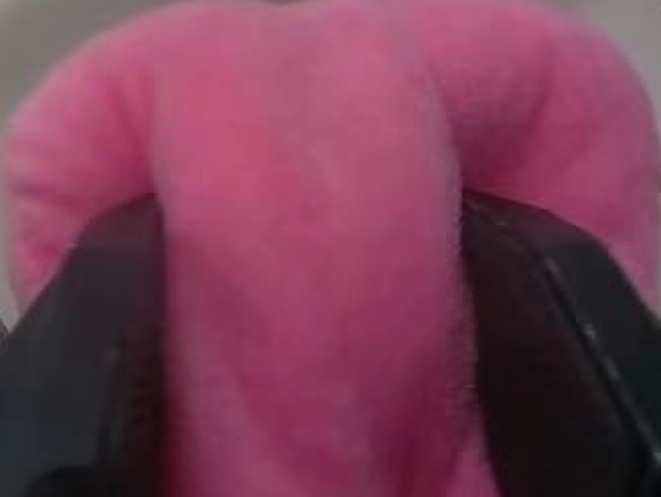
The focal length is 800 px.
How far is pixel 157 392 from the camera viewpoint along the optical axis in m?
0.069

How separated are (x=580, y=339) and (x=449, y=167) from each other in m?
0.022

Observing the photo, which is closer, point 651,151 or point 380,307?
point 380,307

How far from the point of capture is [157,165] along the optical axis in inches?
3.16

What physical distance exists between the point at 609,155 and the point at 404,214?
36 millimetres

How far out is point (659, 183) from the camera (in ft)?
0.346

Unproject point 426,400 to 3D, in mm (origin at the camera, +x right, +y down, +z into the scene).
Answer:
(9, 14, 78)

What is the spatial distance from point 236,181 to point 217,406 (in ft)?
0.066

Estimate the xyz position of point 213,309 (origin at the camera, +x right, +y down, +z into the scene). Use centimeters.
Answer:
(-1.1, 0.5, 7.1)

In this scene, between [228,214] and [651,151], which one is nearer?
[228,214]

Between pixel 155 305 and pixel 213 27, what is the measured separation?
3.4 centimetres

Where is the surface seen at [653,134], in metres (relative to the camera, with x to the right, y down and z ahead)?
(0.040, -0.015, 0.105)

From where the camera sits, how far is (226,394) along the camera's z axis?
7.1 cm

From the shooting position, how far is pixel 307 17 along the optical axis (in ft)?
0.292

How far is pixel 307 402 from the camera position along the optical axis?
70 millimetres

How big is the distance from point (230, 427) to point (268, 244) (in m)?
0.016

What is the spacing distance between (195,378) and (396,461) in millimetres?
20

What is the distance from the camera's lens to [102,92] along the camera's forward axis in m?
0.086

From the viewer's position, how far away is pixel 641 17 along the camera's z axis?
21.7cm

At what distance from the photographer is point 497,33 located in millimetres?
94
